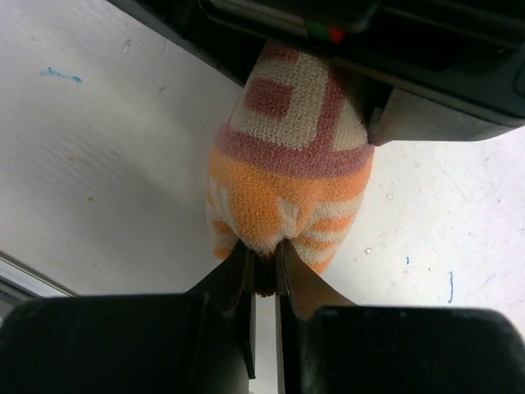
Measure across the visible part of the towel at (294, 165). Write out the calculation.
Actual size ≈ 5.6 cm
Opposite edges: (216, 140), (364, 189)
Size in the image = √((364 - 216)² + (189 - 140)²) = 156 px
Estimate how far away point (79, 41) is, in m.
0.139
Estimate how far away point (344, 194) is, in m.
0.114
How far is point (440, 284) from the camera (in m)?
0.220
